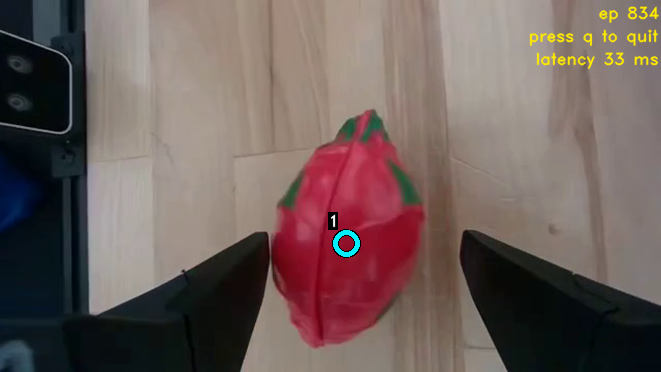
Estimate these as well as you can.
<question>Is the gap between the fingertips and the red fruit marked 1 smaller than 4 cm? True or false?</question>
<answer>True.</answer>
